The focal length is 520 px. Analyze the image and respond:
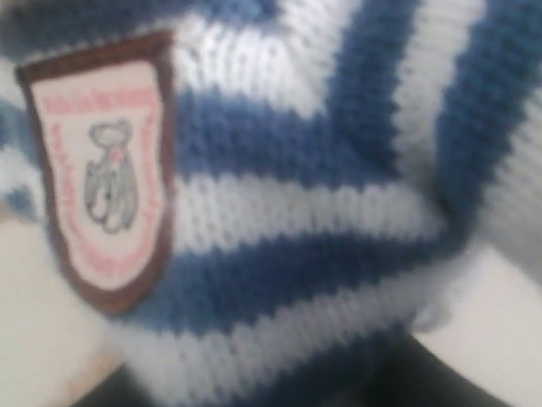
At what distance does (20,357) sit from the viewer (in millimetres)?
218

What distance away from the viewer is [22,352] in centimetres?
21.8

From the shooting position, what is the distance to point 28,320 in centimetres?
21.6

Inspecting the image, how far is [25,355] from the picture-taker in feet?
0.72

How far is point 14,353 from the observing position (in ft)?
0.71

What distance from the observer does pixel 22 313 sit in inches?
8.46

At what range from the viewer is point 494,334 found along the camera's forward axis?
22.4cm

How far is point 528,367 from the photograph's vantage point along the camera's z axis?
227 mm

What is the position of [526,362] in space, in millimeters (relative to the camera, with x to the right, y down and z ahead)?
(109, 67, 227)

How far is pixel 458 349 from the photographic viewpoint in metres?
0.22
